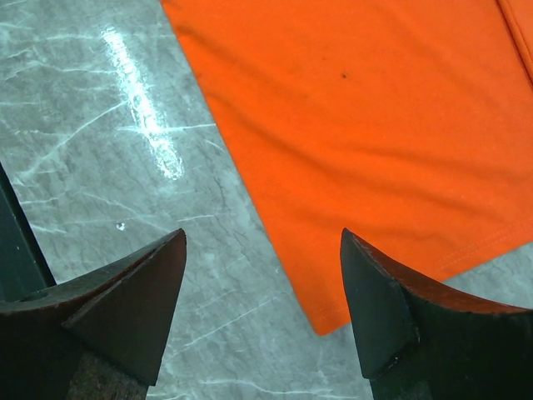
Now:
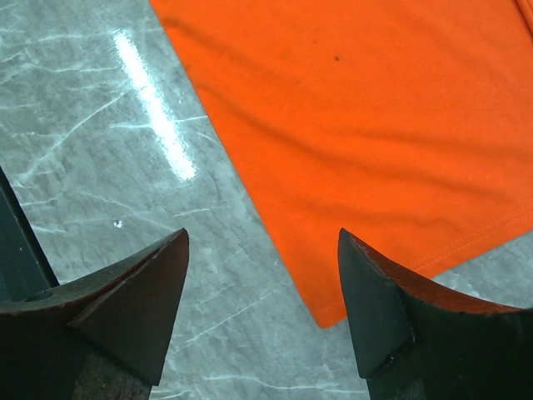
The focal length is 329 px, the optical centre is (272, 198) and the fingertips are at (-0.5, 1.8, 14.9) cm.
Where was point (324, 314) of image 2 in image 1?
[321, 322]
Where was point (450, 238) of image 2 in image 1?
[444, 253]
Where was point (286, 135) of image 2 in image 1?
[293, 147]
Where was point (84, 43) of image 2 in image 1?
[94, 45]
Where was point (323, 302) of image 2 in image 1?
[321, 310]
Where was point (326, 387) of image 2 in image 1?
[320, 392]
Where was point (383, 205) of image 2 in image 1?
[382, 218]
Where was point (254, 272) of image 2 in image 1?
[255, 278]
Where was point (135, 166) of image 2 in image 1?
[141, 169]
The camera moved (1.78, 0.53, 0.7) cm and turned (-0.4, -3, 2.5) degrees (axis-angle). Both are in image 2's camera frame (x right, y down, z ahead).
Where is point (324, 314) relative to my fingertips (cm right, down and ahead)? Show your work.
In image 1: (321, 322)
Lens distortion: small
Corrected for the turn = (321, 322) rotated by (0.4, 3, -2.5) degrees = (344, 318)
Parallax in x = 344 - 324 = 20 px
Pixels from centre = 344 - 272 = 72 px
Depth = (focal length · move right - pixels from centre · move ahead) / parallax = (329 · 1.78 - 72 · 0.7) / 20 = (585.62 - 50.4) / 20 = 535.22 / 20 = 26.8 cm
Right of the camera = (x - centre x) · depth / focal length = (324 - 272) · 26.8 / 329 = 4.2 cm
Down from the camera = (y - centre y) · depth / focal length = (314 - 198) · 26.8 / 329 = 9.4 cm
Offset = (right, down, depth) - fingertips = (4.2, 9.4, 26.8) - (-0.5, 1.8, 14.9) = (4.7, 7.6, 11.9) cm
Between the fingers? no
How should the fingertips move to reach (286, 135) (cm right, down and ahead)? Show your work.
In image 1: (293, 147)
Lens distortion: small
Corrected for the turn = (293, 147) rotated by (0.4, 3, -2.5) degrees = (308, 143)
Parallax in x = 308 - 286 = 22 px
Pixels from centre = 308 - 272 = 36 px
Depth = (focal length · move right - pixels from centre · move ahead) / parallax = (329 · 1.78 - 36 · 0.7) / 22 = (585.62 - 25.2) / 22 = 560.42 / 22 = 25.5 cm
Right of the camera = (x - centre x) · depth / focal length = (286 - 272) · 25.5 / 329 = 1.1 cm
Down from the camera = (y - centre y) · depth / focal length = (135 - 198) · 25.5 / 329 = -4.9 cm
Offset = (right, down, depth) - fingertips = (1.1, -4.9, 25.5) - (-0.5, 1.8, 14.9) = (1.6, -6.7, 10.6) cm
Between the fingers? no
